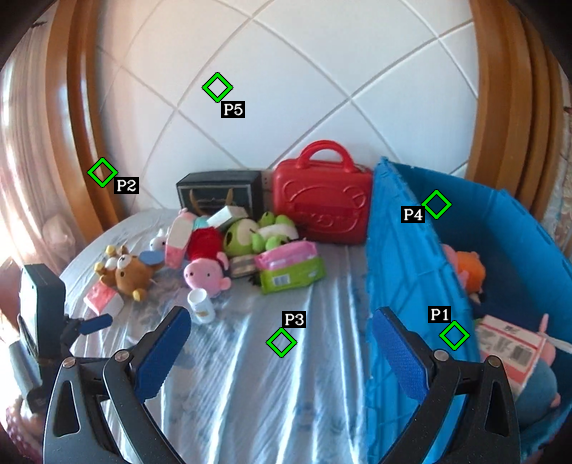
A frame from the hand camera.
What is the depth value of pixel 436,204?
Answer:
about 45.5 centimetres
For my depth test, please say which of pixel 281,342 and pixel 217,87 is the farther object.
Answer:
pixel 217,87
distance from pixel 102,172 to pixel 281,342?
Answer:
about 101.7 centimetres
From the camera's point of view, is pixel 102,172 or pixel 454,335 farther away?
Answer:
pixel 102,172
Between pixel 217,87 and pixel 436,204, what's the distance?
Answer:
about 72.4 centimetres
